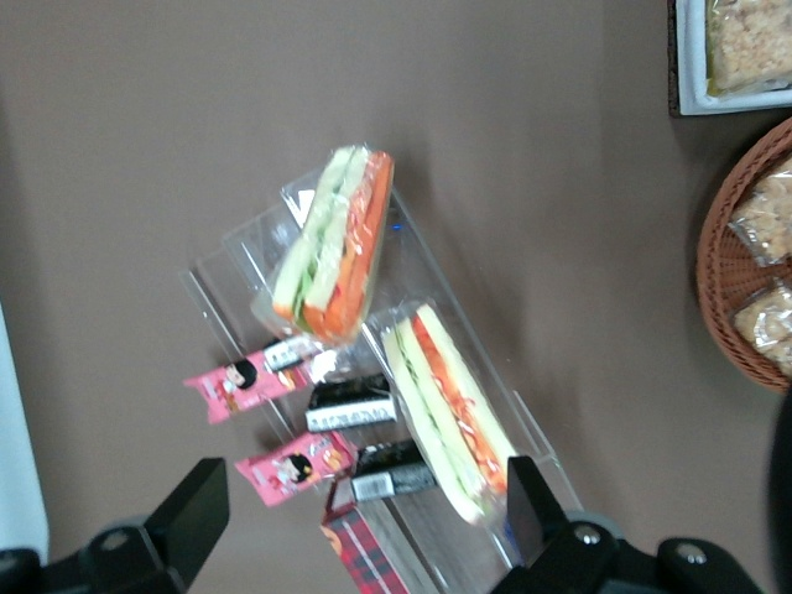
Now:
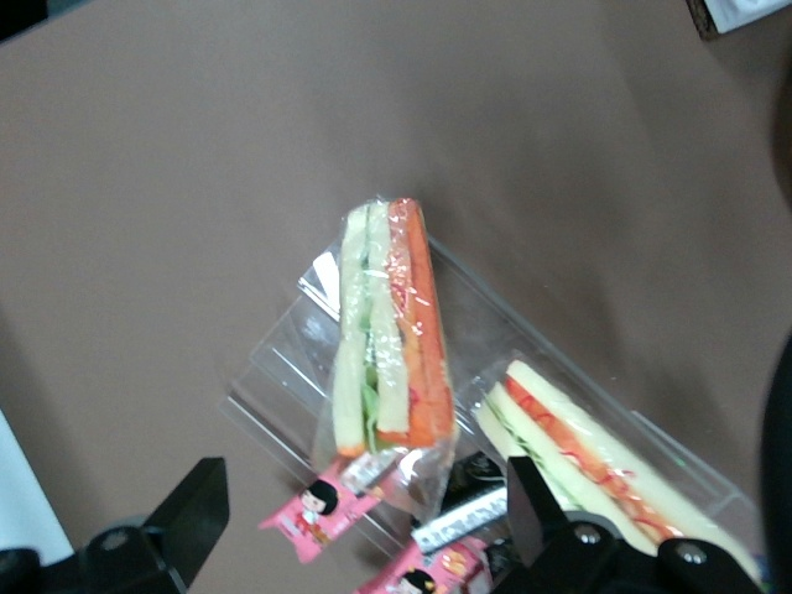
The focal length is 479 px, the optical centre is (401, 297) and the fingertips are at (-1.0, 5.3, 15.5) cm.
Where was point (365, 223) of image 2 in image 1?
[347, 160]
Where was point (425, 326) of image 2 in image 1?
[363, 248]
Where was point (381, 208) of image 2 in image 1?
[364, 153]
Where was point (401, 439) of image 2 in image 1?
[318, 317]
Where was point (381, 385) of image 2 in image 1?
[317, 276]
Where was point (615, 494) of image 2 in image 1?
[457, 412]
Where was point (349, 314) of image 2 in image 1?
[311, 220]
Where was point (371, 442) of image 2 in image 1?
[297, 311]
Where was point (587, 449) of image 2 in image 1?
[450, 377]
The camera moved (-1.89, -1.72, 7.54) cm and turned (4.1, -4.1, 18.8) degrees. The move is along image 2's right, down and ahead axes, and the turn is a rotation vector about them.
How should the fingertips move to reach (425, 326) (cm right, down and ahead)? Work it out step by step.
Same point in image 1: (363, 248)
Lens distortion: small
With the camera's turn undone = (363, 248) rotated by (-4.1, 4.1, -18.8) degrees = (389, 291)
Shift in x = 389 - 425 = -36 px
Pixels from centre = 389 - 401 = -12 px
Depth = (focal length × move right - pixels from centre × move ahead) / shift = (479 × (-1.89) - (-12) × 7.54) / (-36) = (-905.31 - (-90.48)) / (-36) = -814.83 / (-36) = 22.6 cm
Right of the camera = (x - centre x) × depth / focal length = (425 - 401) × 22.6 / 479 = 1.1 cm
Down from the camera = (y - centre y) × depth / focal length = (326 - 297) × 22.6 / 479 = 1.4 cm
From the fingertips = (right, down, depth) - fingertips = (1.1, 1.4, 22.6) - (-1.0, 5.3, 15.5) = (2.1, -3.9, 7.1) cm
Between the fingers? no
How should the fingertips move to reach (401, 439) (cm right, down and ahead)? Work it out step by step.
Same point in image 1: (318, 317)
Lens distortion: small
With the camera's turn undone = (318, 317) rotated by (-4.1, 4.1, -18.8) degrees = (368, 371)
Shift in y = 371 - 439 = -68 px
Pixels from centre = 371 - 297 = 74 px
Depth = (focal length × move down - pixels from centre × move ahead) / shift = (479 × (-1.72) - 74 × 7.54) / (-68) = (-823.88 - 557.96) / (-68) = -1381.84 / (-68) = 20.3 cm
Right of the camera = (x - centre x) × depth / focal length = (401 - 401) × 20.3 / 479 = 0.0 cm
Down from the camera = (y - centre y) × depth / focal length = (439 - 297) × 20.3 / 479 = 6.0 cm
From the fingertips = (right, down, depth) - fingertips = (0.0, 6.0, 20.3) - (-1.0, 5.3, 15.5) = (1.0, 0.7, 4.8) cm
Between the fingers? no
